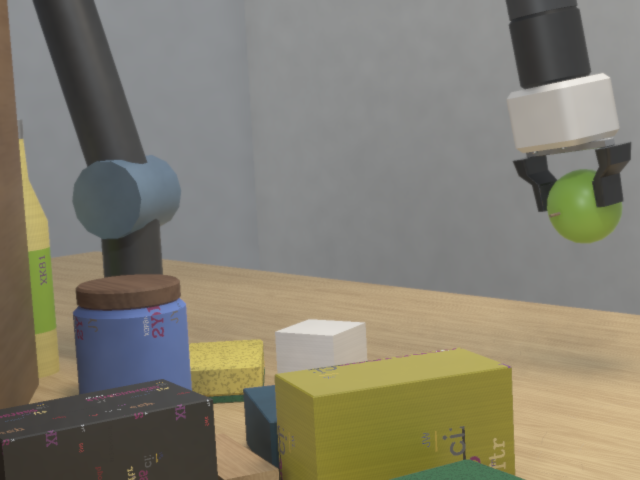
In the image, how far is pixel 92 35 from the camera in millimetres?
1131

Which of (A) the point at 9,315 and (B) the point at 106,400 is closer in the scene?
(B) the point at 106,400

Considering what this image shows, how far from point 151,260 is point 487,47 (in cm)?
243.6

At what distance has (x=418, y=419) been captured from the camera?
0.711 metres

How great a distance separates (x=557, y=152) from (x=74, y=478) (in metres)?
0.529

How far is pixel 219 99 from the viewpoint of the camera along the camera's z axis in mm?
4376

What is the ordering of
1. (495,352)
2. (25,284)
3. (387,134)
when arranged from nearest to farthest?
(25,284)
(495,352)
(387,134)

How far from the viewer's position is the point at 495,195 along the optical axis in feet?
11.391

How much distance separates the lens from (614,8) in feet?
10.006

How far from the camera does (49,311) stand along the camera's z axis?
1.104 m

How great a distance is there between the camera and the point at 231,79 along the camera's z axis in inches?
173.22

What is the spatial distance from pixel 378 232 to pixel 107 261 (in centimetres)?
281.2

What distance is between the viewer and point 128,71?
4159 mm

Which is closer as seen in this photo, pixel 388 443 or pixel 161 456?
pixel 161 456

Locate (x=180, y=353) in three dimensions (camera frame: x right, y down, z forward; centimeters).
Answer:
(-10.4, 8.5, 91.3)

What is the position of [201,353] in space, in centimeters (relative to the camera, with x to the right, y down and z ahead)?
(-9.9, 9.5, 102.3)

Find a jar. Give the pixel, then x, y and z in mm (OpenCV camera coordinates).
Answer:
(130, 332), at (-138, 67, 886)

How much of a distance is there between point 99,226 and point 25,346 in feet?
0.519
